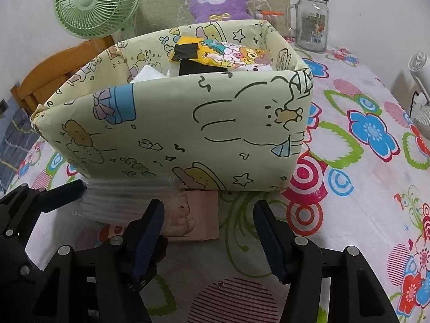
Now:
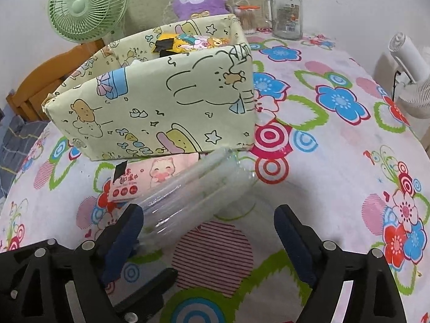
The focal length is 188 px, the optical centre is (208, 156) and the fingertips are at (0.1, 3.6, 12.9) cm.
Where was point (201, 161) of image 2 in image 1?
[223, 203]
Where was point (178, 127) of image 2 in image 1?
[201, 166]
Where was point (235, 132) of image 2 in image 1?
[271, 176]
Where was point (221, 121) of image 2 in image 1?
[258, 164]
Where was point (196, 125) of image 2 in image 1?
[225, 167]
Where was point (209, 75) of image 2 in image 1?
[257, 108]
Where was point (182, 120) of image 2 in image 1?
[208, 160]
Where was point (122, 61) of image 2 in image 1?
[131, 65]
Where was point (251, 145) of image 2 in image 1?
[285, 188]
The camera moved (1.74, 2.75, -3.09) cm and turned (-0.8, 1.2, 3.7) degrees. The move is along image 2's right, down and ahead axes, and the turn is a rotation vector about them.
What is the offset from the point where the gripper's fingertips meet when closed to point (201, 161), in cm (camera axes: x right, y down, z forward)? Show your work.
Same point in image 1: (223, 203)
Lens distortion: small
Without the rotation = (223, 203) rotated by (0.8, -1.2, -3.7) degrees = (222, 199)
Disparity in y = 199 - 161 = 38 px
Pixels from centre = 199 - 156 = 43 px
Depth = (focal length * move down - pixels from centre * move ahead) / disparity = (188 * 2.75 - 43 * (-3.09)) / 38 = (517 - (-132.87)) / 38 = 649.87 / 38 = 17.1 cm
Right of the camera = (x - centre x) * depth / focal length = (201 - 208) * 17.1 / 188 = -0.6 cm
Down from the camera = (y - centre y) * depth / focal length = (161 - 156) * 17.1 / 188 = 0.5 cm
Offset = (right, down, depth) - fingertips = (-0.6, 0.5, 17.1) - (0.1, 3.6, 12.9) = (-0.7, -3.1, 4.2) cm
Would closing now pinch that exact spot? no
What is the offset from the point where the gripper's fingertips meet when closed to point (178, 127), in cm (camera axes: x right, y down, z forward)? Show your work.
Same point in image 1: (201, 166)
Lens distortion: small
Without the rotation = (201, 166) rotated by (0.8, -1.2, -3.7) degrees = (198, 164)
Disparity in y = 164 - 127 = 37 px
Pixels from centre = 164 - 156 = 8 px
Depth = (focal length * move down - pixels from centre * move ahead) / disparity = (188 * 2.75 - 8 * (-3.09)) / 37 = (517 - (-24.72)) / 37 = 541.72 / 37 = 14.6 cm
Right of the camera = (x - centre x) * depth / focal length = (178 - 208) * 14.6 / 188 = -2.3 cm
Down from the camera = (y - centre y) * depth / focal length = (127 - 156) * 14.6 / 188 = -2.3 cm
Offset = (right, down, depth) - fingertips = (-2.3, -2.3, 14.6) - (0.1, 3.6, 12.9) = (-2.4, -5.9, 1.7) cm
Would closing now pinch that exact spot? no
